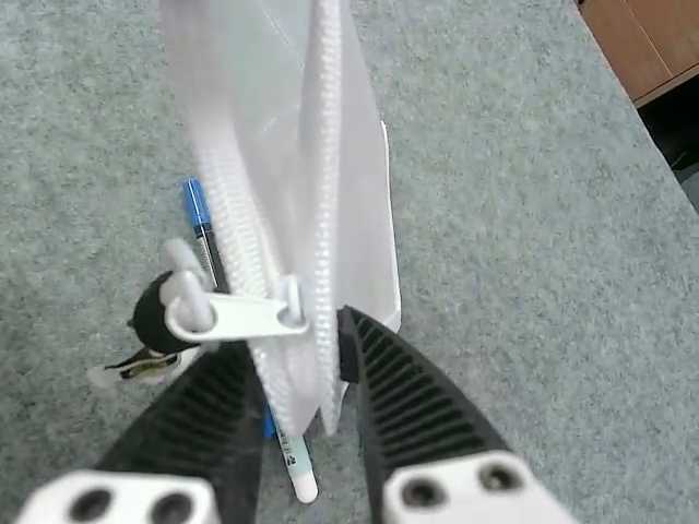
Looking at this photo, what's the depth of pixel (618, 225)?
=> Pixel (618, 225) sits about 37.6 centimetres away.
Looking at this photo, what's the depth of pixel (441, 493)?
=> Pixel (441, 493) sits about 7.4 centimetres away.
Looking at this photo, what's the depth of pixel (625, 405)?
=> Pixel (625, 405) sits about 33.8 centimetres away.
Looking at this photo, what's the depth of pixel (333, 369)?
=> Pixel (333, 369) sits about 11.7 centimetres away.
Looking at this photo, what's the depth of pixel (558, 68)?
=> Pixel (558, 68) sits about 39.2 centimetres away.
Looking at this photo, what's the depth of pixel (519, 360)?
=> Pixel (519, 360) sits about 31.6 centimetres away.
